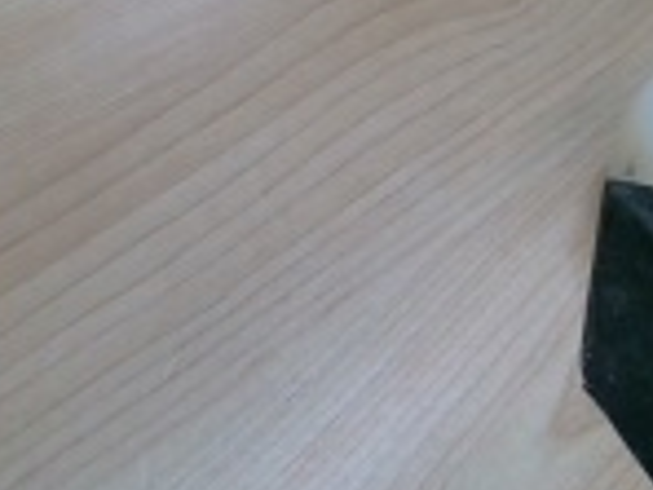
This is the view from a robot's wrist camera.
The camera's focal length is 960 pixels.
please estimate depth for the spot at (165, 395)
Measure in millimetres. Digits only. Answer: 221
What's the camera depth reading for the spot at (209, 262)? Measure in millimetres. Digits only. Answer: 241
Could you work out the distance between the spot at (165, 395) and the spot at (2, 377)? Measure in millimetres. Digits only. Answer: 39
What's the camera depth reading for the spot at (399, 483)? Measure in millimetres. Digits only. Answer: 216
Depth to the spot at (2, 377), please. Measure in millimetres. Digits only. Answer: 219
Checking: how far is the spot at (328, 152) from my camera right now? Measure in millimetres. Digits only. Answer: 264
